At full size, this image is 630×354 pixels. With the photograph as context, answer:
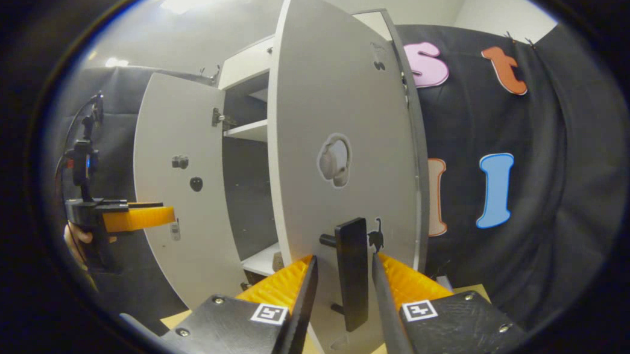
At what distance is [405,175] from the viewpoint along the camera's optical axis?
0.27 meters

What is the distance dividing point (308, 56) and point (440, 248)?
774mm

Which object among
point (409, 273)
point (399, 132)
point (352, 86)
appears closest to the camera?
point (409, 273)

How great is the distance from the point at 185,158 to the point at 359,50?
44.1 centimetres

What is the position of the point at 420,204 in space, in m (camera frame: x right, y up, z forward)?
(0.180, -0.055, 0.295)

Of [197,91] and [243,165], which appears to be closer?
[197,91]

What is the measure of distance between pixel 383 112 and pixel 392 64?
0.495ft

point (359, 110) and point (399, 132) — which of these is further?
point (399, 132)

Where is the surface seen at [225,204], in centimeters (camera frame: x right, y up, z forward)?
(-25.6, -8.9, 50.7)

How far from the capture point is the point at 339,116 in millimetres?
174

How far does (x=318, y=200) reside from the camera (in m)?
0.15

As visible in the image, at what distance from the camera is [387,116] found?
243 millimetres

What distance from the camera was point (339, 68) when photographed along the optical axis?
17.7 cm

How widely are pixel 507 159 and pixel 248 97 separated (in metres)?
0.95

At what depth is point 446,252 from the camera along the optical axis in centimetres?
56.5

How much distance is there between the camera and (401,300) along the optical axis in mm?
72

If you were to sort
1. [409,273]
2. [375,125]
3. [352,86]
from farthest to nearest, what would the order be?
[375,125]
[352,86]
[409,273]

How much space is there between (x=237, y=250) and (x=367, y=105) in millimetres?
565

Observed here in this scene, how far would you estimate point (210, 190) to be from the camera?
0.46 metres

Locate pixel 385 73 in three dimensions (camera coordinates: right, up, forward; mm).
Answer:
(106, 188, 253)

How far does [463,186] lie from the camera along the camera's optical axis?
0.52 meters

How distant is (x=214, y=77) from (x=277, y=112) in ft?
3.90

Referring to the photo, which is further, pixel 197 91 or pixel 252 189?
pixel 252 189
